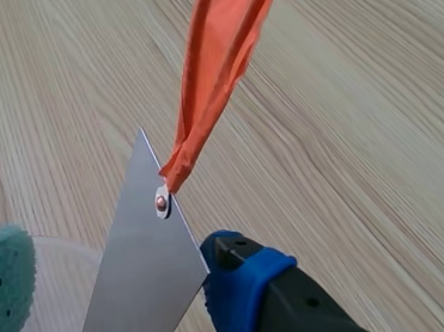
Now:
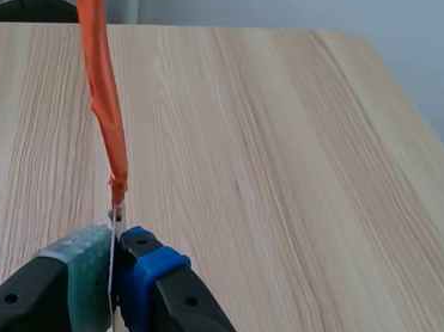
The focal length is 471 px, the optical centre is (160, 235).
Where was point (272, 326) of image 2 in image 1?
[245, 181]
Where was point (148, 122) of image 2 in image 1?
[29, 16]
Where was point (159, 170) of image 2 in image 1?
[55, 61]
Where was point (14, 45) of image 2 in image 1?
out of view
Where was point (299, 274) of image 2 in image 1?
[260, 110]
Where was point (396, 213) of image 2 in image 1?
[356, 3]
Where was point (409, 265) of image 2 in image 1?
[393, 53]
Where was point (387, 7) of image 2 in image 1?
out of view
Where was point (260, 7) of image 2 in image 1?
out of view
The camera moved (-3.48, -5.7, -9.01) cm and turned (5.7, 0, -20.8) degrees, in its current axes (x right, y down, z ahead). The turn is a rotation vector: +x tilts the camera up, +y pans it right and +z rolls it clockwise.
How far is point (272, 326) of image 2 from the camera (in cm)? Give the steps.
Same point in image 1: (245, 181)
Lens distortion: small
Corrected for the turn = (245, 181) rotated by (-5.7, 0, 20.8) degrees = (250, 261)
Parallax in y = 261 - 326 = -65 px
Pixels from centre = 261 - 235 = 26 px
Depth = (focal length * move down - pixels from centre * move ahead) / parallax = (471 * (-5.7) - 26 * (-9.01)) / (-65) = (-2684.7 - (-234.26)) / (-65) = -2450.44 / (-65) = 37.7 cm
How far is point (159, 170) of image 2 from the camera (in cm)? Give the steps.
Same point in image 1: (55, 61)
Lens distortion: small
Corrected for the turn = (55, 61) rotated by (-5.7, 0, 20.8) degrees = (117, 87)
Parallax in y = 87 - 170 = -83 px
Pixels from centre = 87 - 235 = -148 px
Depth = (focal length * move down - pixels from centre * move ahead) / parallax = (471 * (-5.7) - (-148) * (-9.01)) / (-83) = (-2684.7 - 1333.48) / (-83) = -4018.18 / (-83) = 48.4 cm
